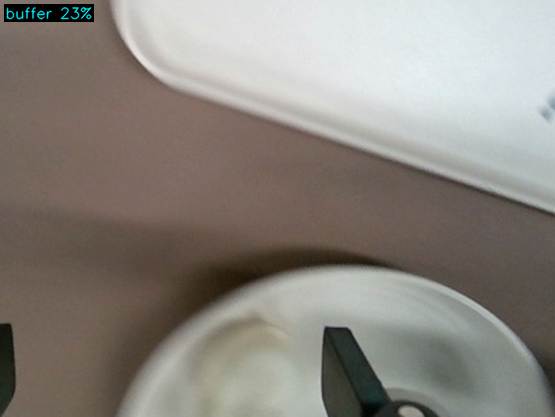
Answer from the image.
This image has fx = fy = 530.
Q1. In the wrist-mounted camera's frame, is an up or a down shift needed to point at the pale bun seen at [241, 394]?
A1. down

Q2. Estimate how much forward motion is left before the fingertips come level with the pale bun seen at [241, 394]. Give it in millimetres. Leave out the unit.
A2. 68

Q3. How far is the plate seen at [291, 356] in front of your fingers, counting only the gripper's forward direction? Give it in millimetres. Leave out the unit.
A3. 69

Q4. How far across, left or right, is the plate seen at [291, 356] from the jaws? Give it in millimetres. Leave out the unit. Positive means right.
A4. +51

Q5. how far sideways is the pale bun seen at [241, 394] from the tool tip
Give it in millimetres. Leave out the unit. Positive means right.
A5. +29

